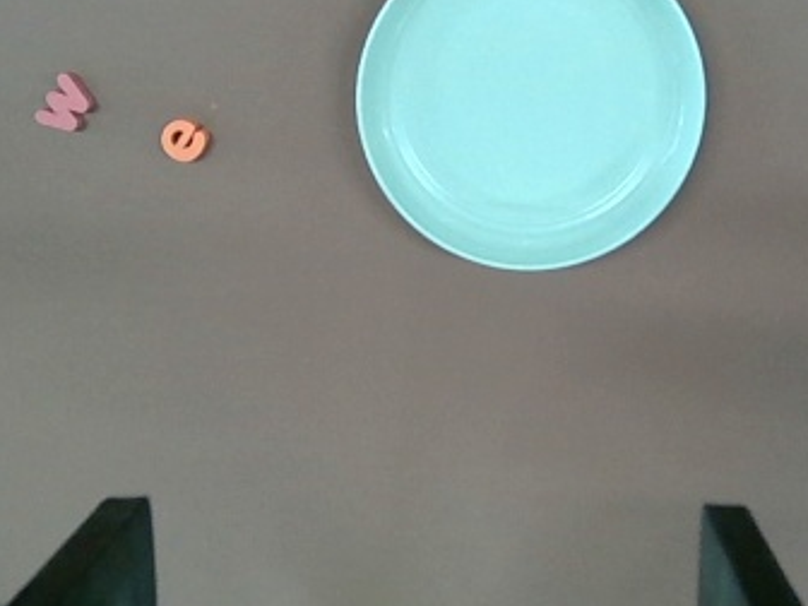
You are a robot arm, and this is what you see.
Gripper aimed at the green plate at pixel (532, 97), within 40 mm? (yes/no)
no
